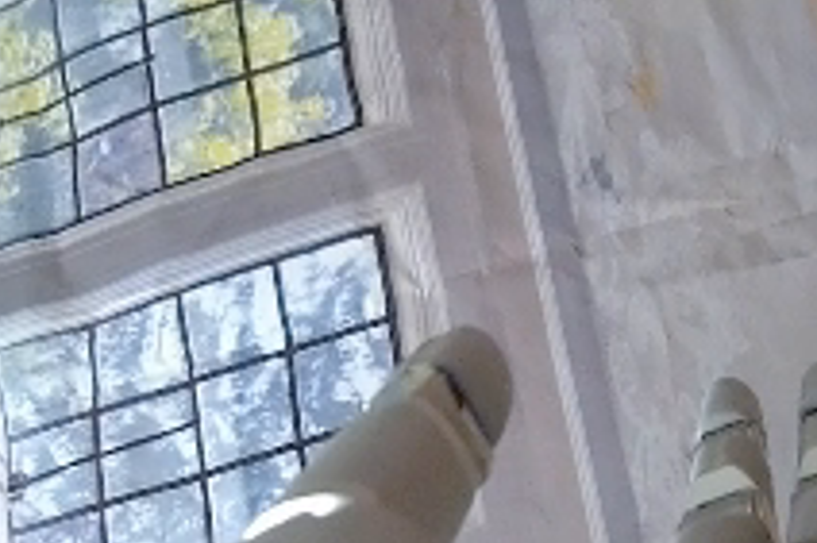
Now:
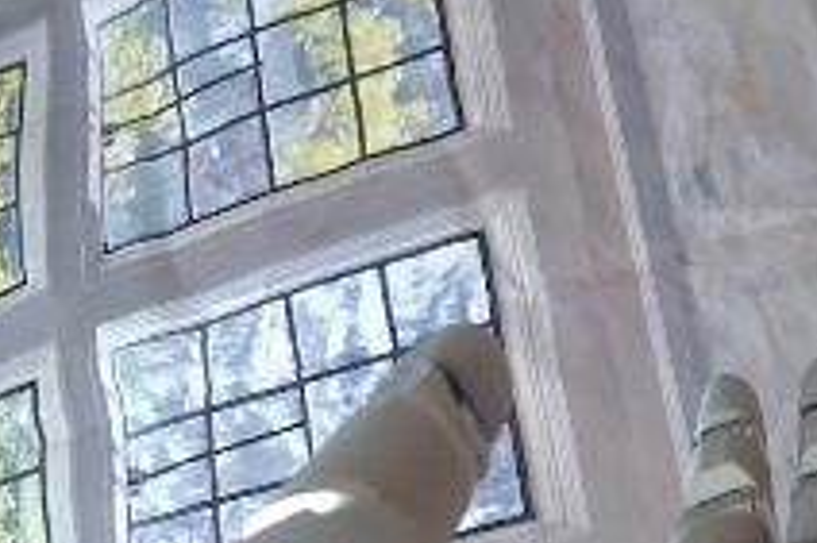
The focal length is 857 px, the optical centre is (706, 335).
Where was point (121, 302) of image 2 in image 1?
[2, 302]
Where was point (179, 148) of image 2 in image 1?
[68, 144]
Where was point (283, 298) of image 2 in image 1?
[174, 296]
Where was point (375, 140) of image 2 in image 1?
[271, 136]
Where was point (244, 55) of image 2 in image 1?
[135, 50]
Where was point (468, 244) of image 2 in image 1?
[364, 240]
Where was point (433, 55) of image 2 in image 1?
[331, 52]
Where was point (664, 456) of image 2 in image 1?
[562, 449]
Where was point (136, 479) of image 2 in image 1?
[18, 484]
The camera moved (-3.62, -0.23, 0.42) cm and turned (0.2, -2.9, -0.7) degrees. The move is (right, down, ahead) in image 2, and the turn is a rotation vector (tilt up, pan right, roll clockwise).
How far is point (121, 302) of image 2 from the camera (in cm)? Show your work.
In image 1: (2, 302)
Lens distortion: small
Without the rotation = (2, 302) rotated by (-0.2, 2.9, 0.7) degrees = (72, 298)
Parallax in x = 72 − 121 = -49 px
Pixels from centre = 72 − 706 = -634 px
Depth = (focal length × move right − pixels from centre × move ahead) / parallax = (857 × (-3.62) − (-634) × 0.42) / (-49) = (-3102.34 − (-266.28)) / (-49) = -2836.06 / (-49) = 57.9 cm
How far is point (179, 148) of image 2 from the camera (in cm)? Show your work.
In image 1: (68, 144)
Lens distortion: small, but non-square pixels can throw off triangulation
Depth by eye ≈ 59.0 cm
